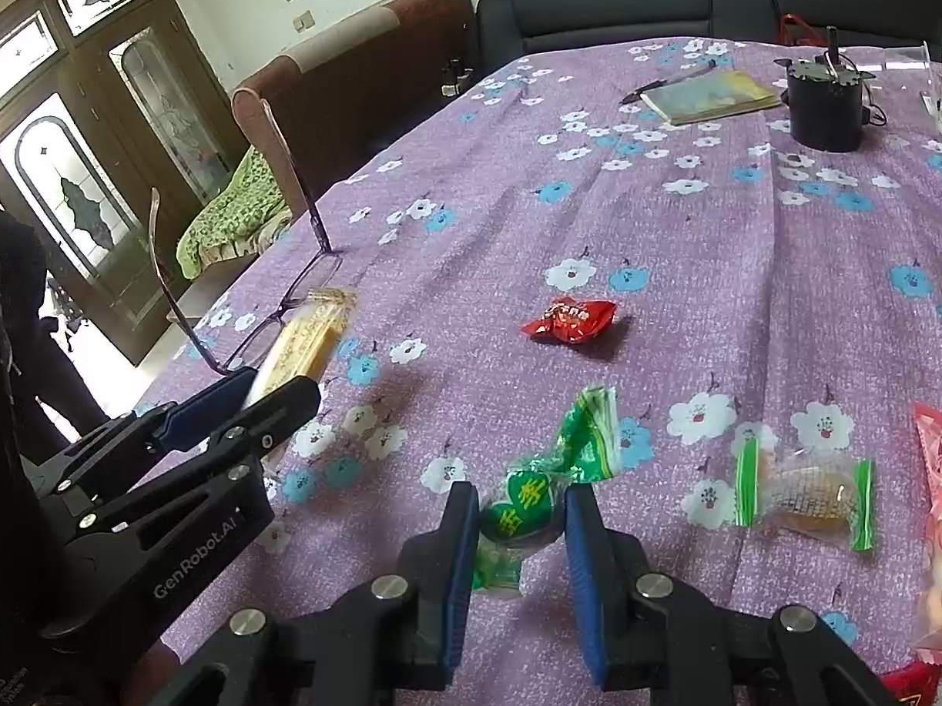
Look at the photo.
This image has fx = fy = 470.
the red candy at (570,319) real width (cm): 2.2
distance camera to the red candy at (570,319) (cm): 20.5
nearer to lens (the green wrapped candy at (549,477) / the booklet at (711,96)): green wrapped candy
